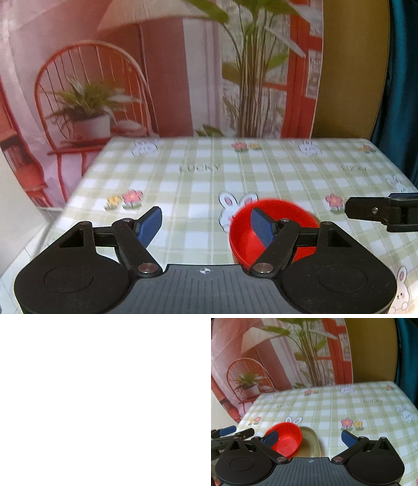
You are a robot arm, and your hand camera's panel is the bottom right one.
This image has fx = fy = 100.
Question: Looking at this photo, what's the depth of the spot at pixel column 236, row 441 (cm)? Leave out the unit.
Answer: 6.9

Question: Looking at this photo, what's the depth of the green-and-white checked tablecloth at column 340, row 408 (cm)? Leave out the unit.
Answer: 37.7

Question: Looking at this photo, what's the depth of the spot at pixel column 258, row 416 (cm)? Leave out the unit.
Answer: 47.1

